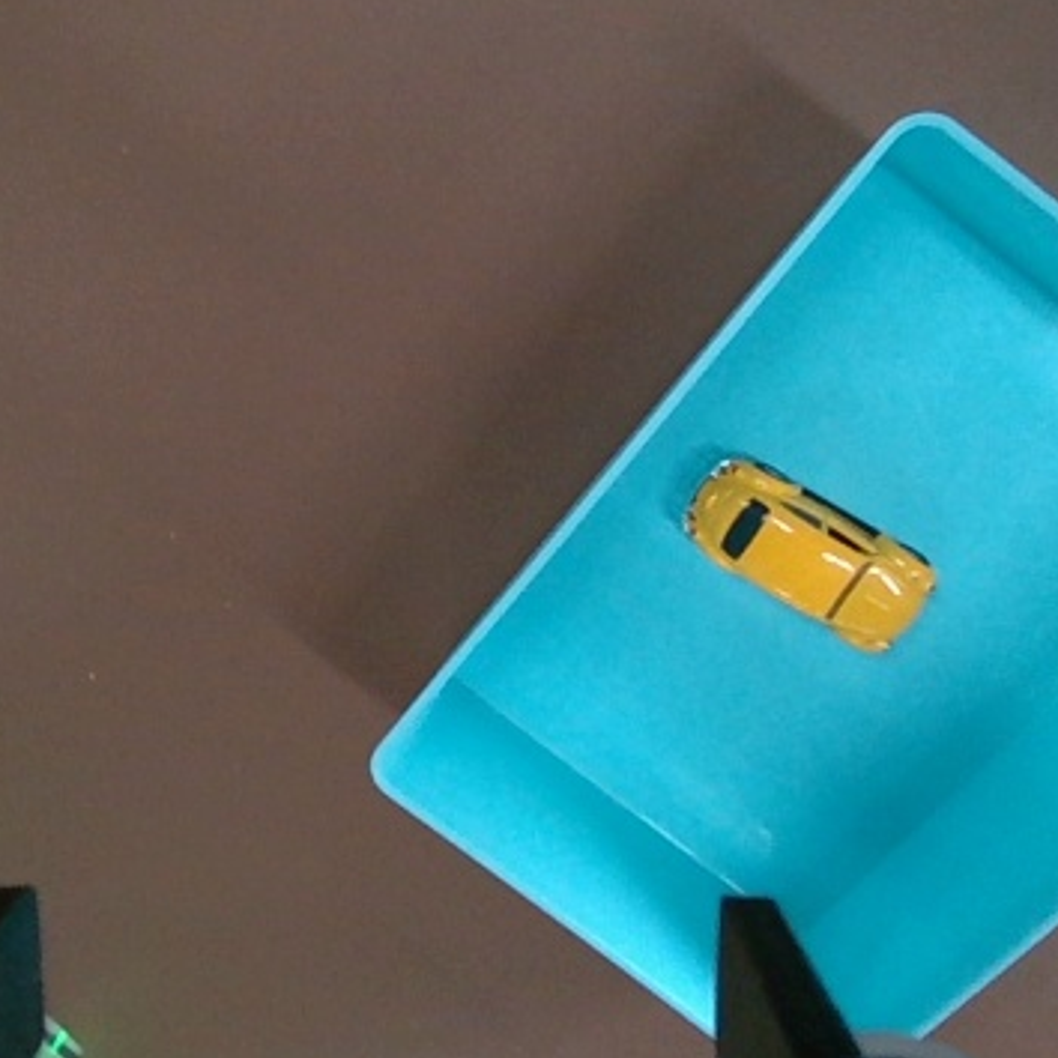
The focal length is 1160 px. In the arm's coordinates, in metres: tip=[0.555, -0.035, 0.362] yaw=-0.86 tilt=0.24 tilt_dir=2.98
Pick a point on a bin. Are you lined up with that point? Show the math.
Bin: pixel (608, 889)
Where the gripper would land: (585, 415)
Offset right in the image ≈ 0.019 m
Offset up in the image ≈ -0.191 m
Image right, in the arm's axes = (cos(yaw), sin(yaw)) = (cos(-0.86), sin(-0.86)) = (0.652, -0.758)
Image up, in the arm's axes = (-sin(yaw), cos(yaw)) = (0.758, 0.652)
Move = offset right * image right + offset up * image up = 0.019 * (0.652, -0.758) + (-0.191) * (0.758, 0.652) = (-0.132, -0.139) m
Target = tip + move = (0.555, -0.035) + (-0.132, -0.139) = (0.423, -0.174) m
Length of the move = sqrt((-0.132)^2 + (-0.139)^2) = 0.192 m
Lined up (within 0.02 m)? 0.192 >= 0.02, so no
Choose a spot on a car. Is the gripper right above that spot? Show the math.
Car: pixel (808, 551)
Where the gripper would land: (585, 415)
Offset right in the image ≈ 0.095 m
Offset up in the image ≈ -0.046 m
Image right, in the arm's axes = (cos(yaw), sin(yaw)) = (cos(-0.86), sin(-0.86)) = (0.652, -0.758)
Image up, in the arm's axes = (-sin(yaw), cos(yaw)) = (0.758, 0.652)
Move = offset right * image right + offset up * image up = 0.095 * (0.652, -0.758) + (-0.046) * (0.758, 0.652) = (0.027, -0.102) m
Target = tip + move = (0.555, -0.035) + (0.027, -0.102) = (0.582, -0.137) m
Length of the move = sqrt(0.027^2 + (-0.102)^2) = 0.106 m
Lined up (within 0.02 m)? 0.106 >= 0.02, so no
